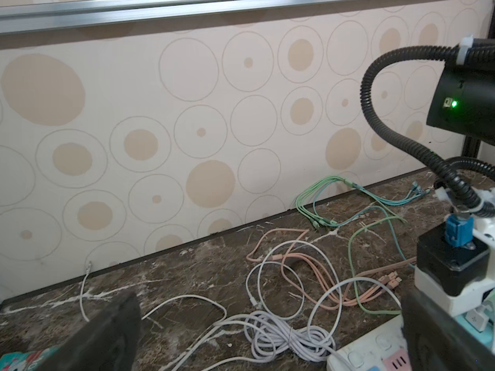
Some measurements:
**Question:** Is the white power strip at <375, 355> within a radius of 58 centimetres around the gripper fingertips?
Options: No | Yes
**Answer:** Yes

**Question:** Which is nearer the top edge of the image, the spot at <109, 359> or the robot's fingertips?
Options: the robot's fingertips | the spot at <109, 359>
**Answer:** the robot's fingertips

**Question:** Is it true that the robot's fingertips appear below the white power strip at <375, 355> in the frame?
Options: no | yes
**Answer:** no

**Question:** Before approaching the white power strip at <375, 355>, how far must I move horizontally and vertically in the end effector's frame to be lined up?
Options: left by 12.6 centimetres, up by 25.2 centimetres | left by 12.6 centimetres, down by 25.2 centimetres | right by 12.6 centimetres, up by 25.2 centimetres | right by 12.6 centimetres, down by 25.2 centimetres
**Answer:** right by 12.6 centimetres, down by 25.2 centimetres

